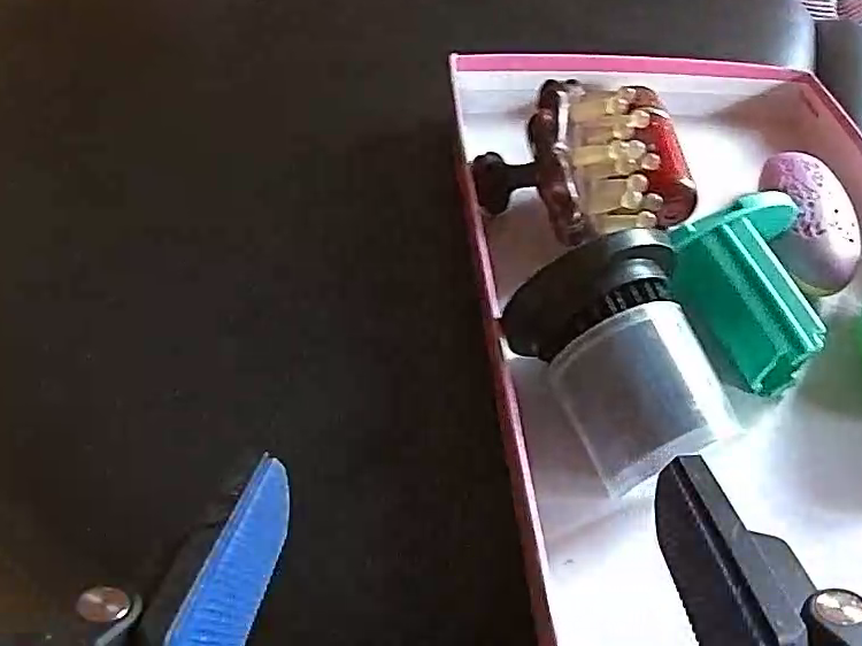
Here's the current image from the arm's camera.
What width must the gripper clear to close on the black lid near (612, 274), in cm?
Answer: 2.1 cm.
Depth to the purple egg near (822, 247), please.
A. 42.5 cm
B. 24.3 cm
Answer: B. 24.3 cm
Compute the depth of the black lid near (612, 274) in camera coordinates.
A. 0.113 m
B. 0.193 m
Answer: B. 0.193 m
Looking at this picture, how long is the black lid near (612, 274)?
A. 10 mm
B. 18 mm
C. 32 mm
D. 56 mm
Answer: D. 56 mm
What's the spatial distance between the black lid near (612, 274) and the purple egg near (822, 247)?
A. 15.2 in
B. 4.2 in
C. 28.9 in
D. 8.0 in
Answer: B. 4.2 in
